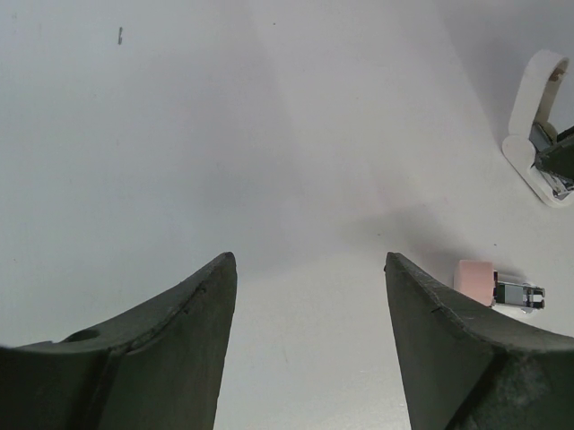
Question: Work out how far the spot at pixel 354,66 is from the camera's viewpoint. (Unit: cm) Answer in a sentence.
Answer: The z-distance from the camera to the spot at pixel 354,66 is 27.3 centimetres.

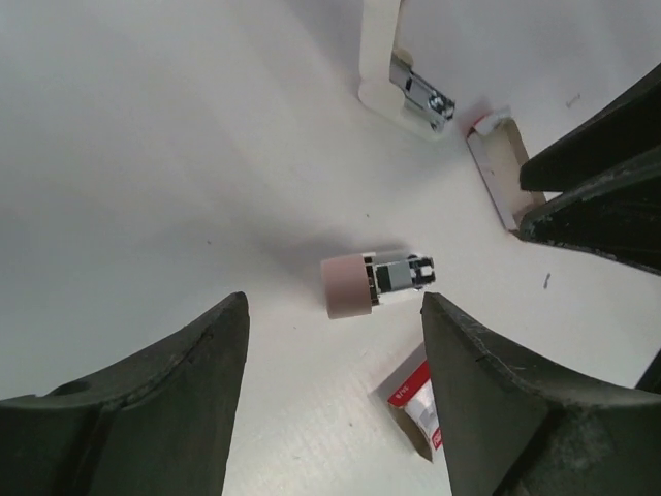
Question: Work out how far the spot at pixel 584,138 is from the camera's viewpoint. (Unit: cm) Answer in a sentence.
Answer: The z-distance from the camera to the spot at pixel 584,138 is 19.3 centimetres.

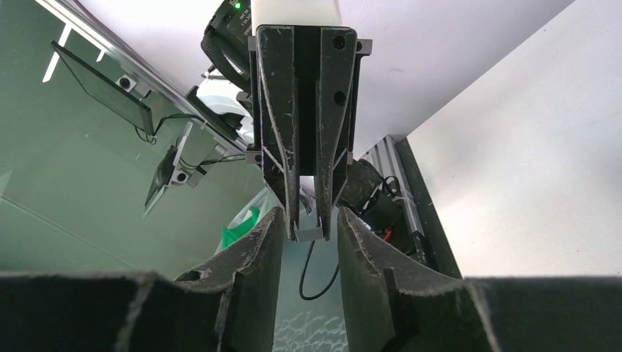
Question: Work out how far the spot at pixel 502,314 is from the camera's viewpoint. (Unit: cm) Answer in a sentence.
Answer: The z-distance from the camera to the spot at pixel 502,314 is 3.1 centimetres.

